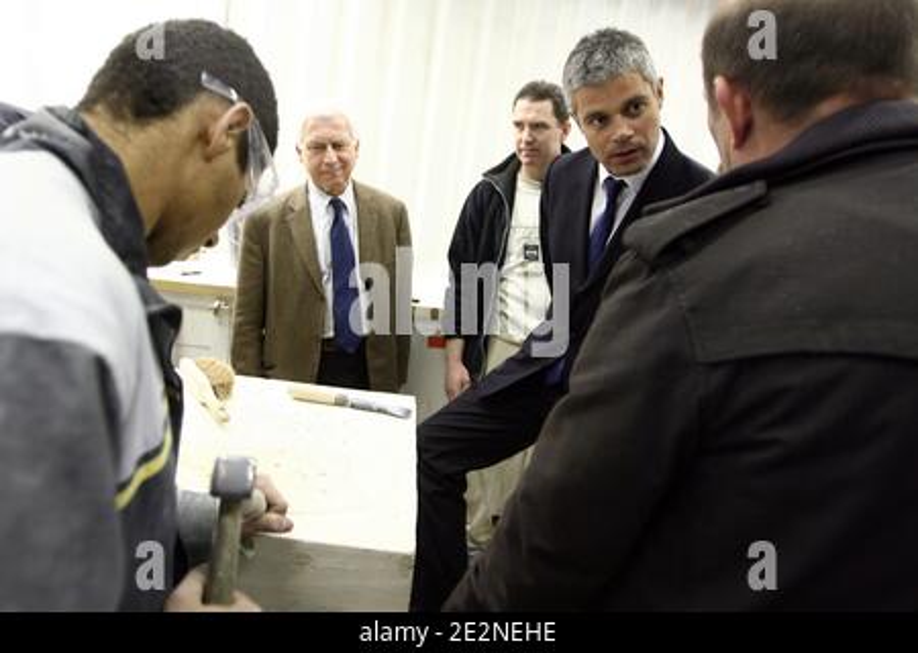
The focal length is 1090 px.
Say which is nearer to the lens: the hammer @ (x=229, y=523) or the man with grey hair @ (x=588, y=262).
The hammer
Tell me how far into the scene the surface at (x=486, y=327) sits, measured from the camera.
Around 2.90 m
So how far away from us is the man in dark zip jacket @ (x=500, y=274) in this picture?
Around 2.89 m
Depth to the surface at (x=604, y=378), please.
Around 1.32 m
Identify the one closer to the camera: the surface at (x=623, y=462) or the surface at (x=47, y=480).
The surface at (x=47, y=480)
